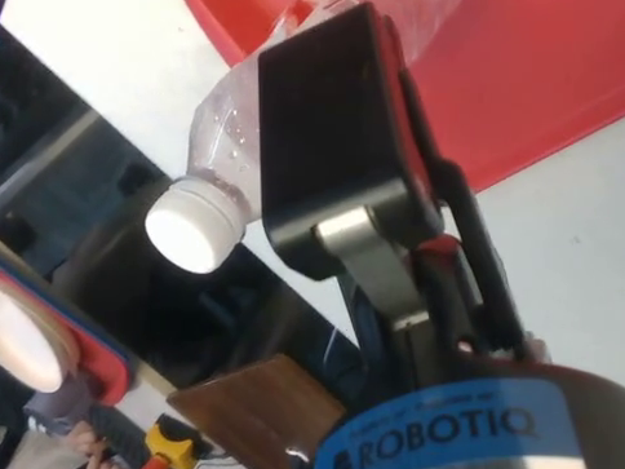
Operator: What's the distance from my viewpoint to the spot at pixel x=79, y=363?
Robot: 1.29m
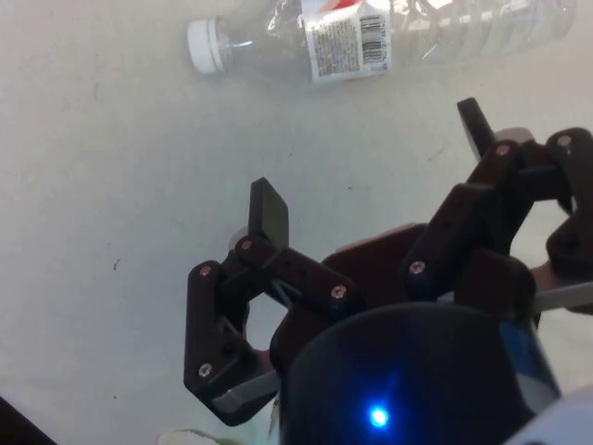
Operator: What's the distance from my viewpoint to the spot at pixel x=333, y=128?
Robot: 0.43m
